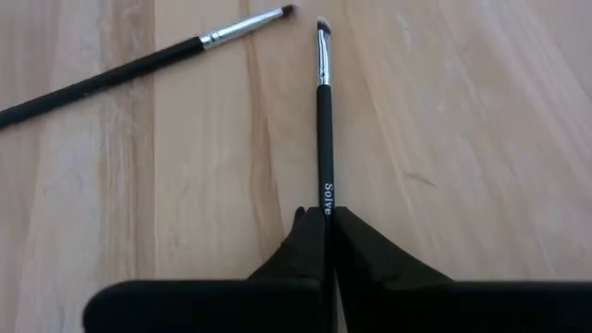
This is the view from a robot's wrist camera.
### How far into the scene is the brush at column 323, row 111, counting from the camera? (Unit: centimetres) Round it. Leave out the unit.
12

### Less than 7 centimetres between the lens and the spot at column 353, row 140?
nope

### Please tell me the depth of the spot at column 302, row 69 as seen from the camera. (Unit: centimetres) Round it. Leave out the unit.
13

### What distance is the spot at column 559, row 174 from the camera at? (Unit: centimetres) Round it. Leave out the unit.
11

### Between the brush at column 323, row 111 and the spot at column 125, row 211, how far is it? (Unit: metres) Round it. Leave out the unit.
0.08

